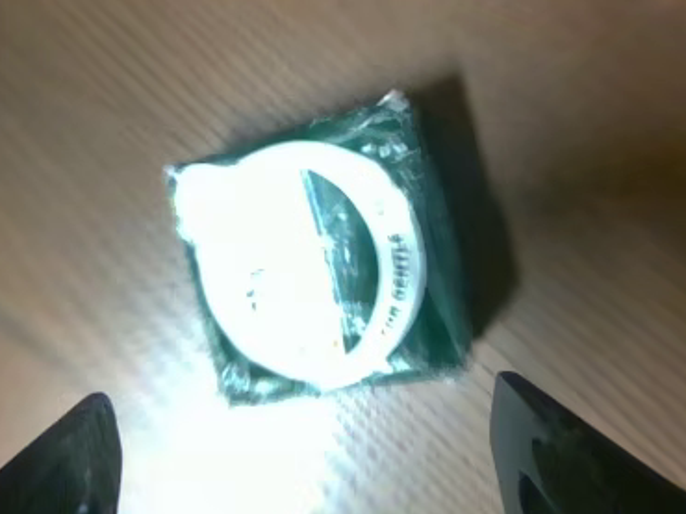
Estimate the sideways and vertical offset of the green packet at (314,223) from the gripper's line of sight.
right 0.2 in, then up 0.6 in
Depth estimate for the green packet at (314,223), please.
approx. 5.2 in
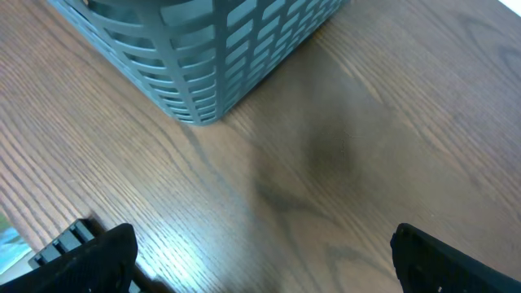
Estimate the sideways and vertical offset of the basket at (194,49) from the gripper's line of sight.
left 1.6 in, then up 2.2 in
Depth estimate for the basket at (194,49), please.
approx. 6.2 in
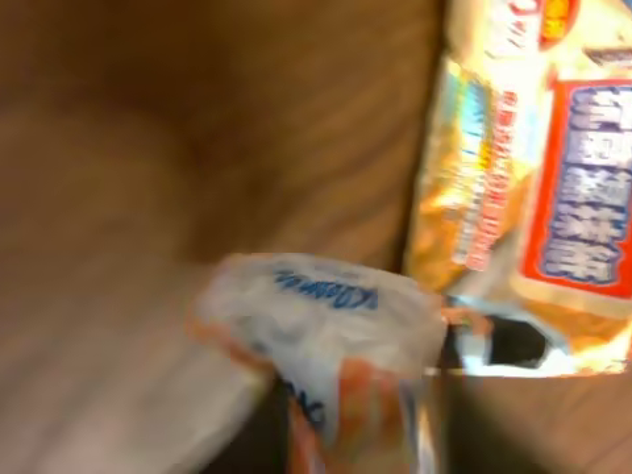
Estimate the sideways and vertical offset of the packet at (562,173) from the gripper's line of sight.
right 3.4 in, then up 0.8 in
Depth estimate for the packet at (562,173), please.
approx. 6.9 in
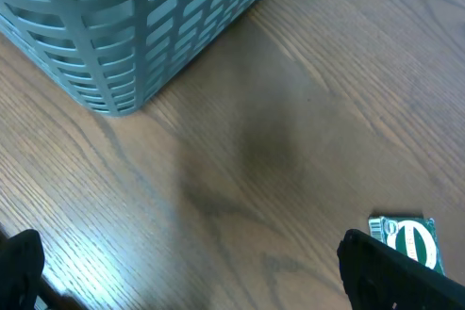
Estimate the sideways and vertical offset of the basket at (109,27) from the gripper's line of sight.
left 1.6 in, then up 2.2 in
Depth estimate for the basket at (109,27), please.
approx. 6.2 in
